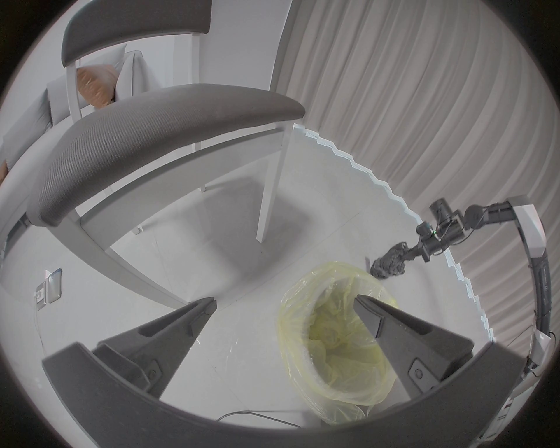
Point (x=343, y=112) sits 109.8 cm from the camera.
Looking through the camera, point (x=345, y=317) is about 32.5 cm away.
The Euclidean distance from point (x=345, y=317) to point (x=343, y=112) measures 151.7 cm.
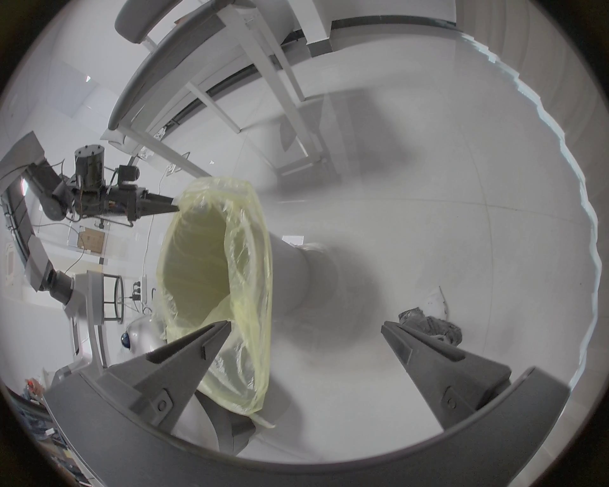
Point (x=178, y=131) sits 114.1 cm from the camera.
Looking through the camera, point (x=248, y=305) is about 15.1 cm away.
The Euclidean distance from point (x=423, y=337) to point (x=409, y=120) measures 57.9 cm.
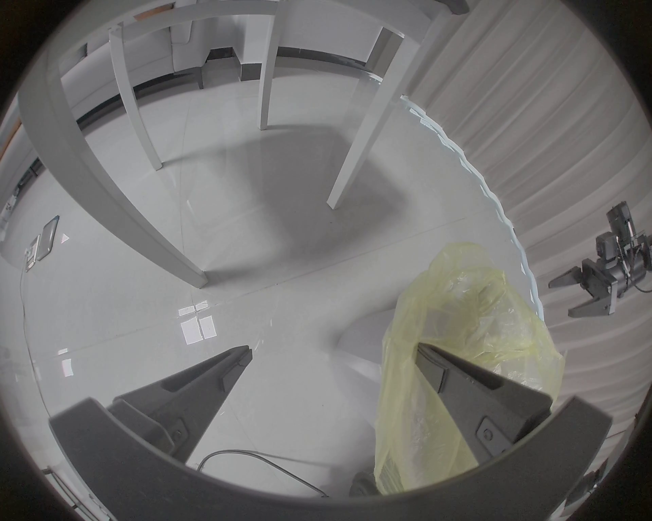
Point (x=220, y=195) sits 35.0 cm from the camera.
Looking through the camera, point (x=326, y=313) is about 32.9 cm away.
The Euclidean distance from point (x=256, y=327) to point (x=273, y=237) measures 18.0 cm.
